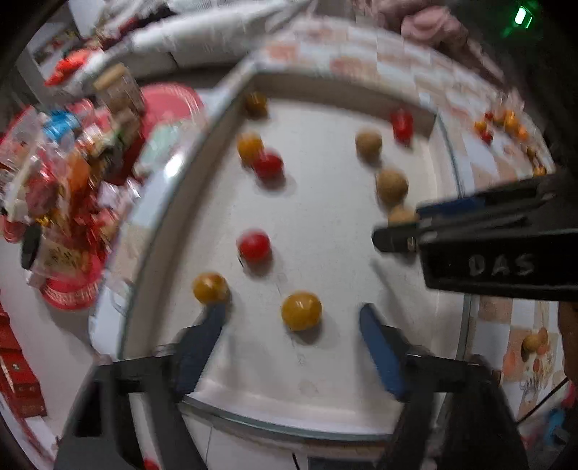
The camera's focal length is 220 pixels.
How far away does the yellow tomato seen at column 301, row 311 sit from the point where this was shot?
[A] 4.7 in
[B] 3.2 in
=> [A] 4.7 in
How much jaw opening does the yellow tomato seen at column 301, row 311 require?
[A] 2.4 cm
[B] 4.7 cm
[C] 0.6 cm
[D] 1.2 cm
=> [A] 2.4 cm
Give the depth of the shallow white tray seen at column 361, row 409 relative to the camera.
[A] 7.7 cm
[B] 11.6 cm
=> [B] 11.6 cm
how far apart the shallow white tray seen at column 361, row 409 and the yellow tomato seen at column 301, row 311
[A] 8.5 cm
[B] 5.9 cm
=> [A] 8.5 cm
